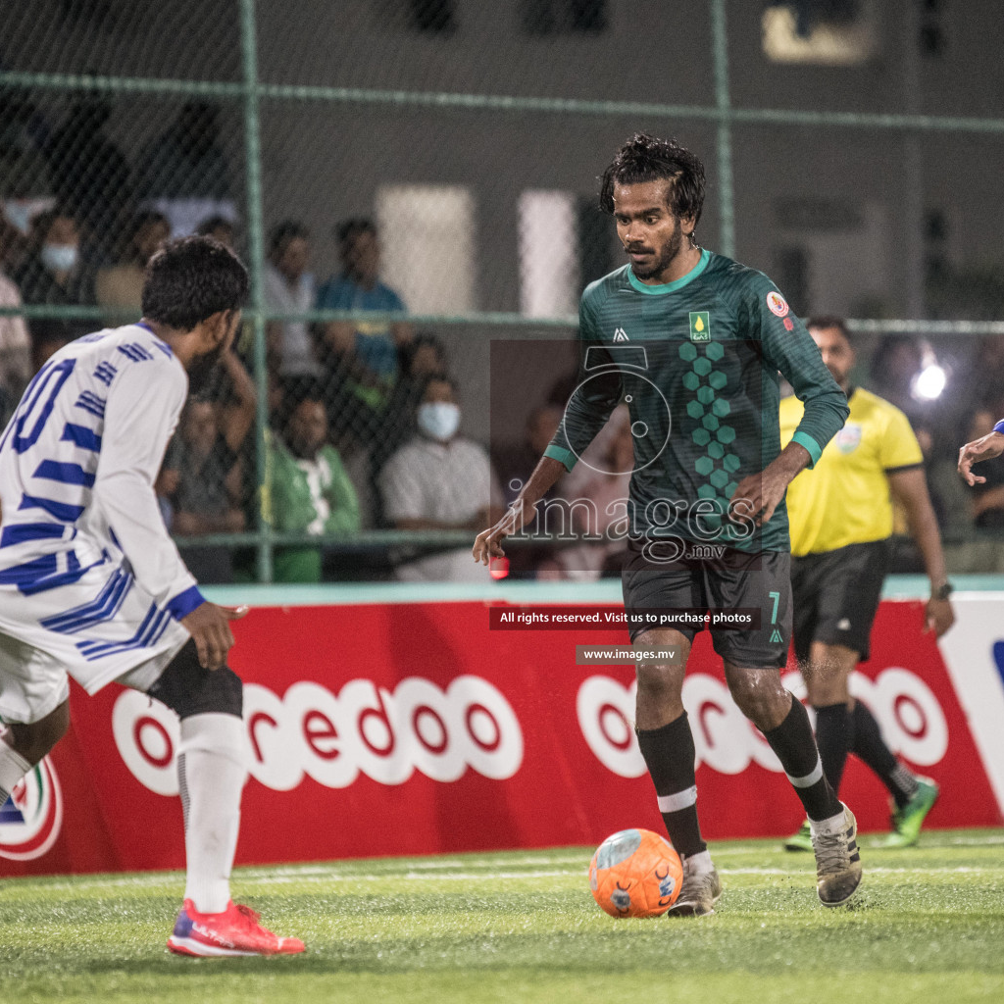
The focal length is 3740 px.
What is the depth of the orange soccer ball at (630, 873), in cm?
1189.8
